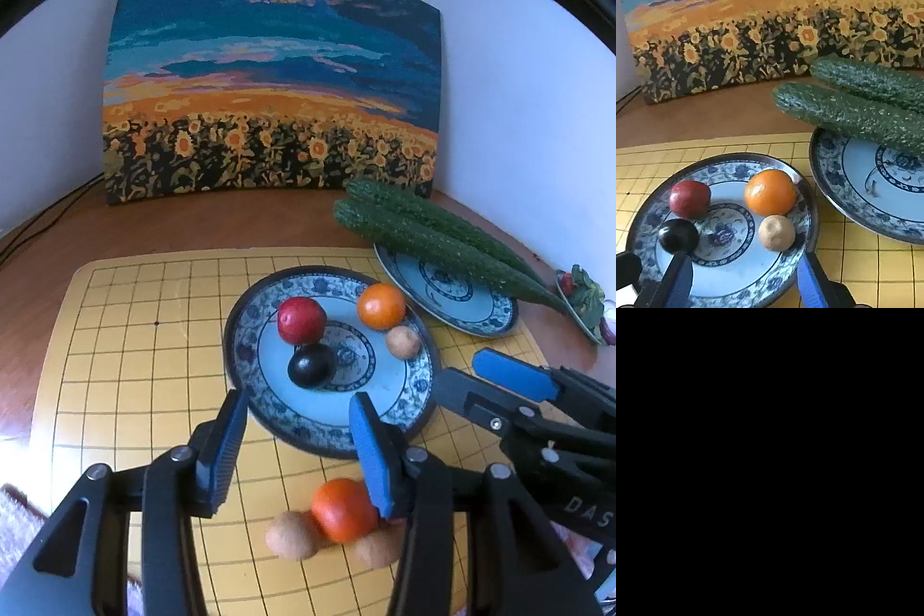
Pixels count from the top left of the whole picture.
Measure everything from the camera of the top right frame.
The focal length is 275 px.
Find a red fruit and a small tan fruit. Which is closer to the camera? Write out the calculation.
Red fruit: pixel (690, 198), depth ≈ 20.0 cm
Small tan fruit: pixel (776, 231), depth ≈ 16.6 cm
Comparison: 16.6 < 20.0
Closer to the camera: small tan fruit
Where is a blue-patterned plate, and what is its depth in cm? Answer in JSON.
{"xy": [746, 291], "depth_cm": 16.4}
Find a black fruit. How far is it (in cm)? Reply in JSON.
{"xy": [678, 236], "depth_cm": 18.4}
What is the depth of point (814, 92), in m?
0.212
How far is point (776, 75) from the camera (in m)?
0.366
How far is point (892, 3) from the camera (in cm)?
27.2
